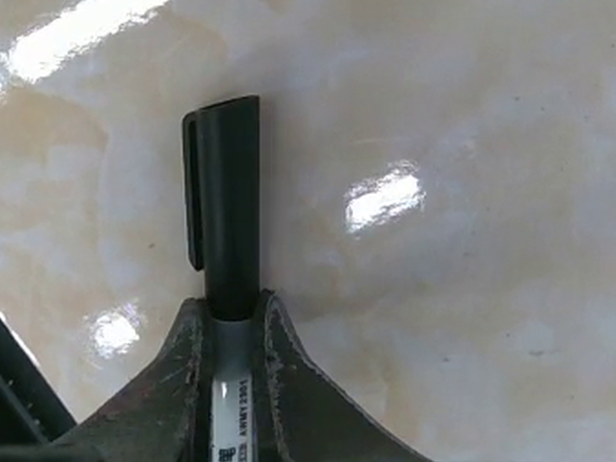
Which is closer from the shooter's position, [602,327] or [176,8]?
[176,8]

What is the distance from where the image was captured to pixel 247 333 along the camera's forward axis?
126 millimetres

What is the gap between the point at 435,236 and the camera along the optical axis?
149 mm

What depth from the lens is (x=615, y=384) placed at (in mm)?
164

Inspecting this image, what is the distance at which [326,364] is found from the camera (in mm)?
157

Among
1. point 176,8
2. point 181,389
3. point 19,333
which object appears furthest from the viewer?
point 19,333

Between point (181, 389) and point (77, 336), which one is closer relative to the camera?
point (181, 389)

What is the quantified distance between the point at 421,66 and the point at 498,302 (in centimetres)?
5.3

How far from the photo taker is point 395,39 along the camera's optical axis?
5.28 inches

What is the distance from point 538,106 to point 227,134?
61 millimetres

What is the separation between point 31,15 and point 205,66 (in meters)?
0.033

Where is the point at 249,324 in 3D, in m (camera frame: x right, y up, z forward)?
(-0.011, -0.018, 0.137)

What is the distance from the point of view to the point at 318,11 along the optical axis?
0.431ft

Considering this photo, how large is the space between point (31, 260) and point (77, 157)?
24mm

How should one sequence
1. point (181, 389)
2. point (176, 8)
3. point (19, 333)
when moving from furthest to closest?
point (19, 333) > point (176, 8) > point (181, 389)

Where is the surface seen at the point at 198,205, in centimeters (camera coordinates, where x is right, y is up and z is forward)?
(-2.2, 0.5, 14.0)

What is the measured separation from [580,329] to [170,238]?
0.295 feet

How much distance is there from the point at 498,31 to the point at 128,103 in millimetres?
71

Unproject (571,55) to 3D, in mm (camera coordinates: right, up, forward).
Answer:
(49, 33, 138)

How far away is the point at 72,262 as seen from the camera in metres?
0.145

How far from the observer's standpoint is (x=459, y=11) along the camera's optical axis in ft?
0.437

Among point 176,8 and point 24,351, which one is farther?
point 24,351

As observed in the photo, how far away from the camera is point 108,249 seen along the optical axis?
0.474 ft
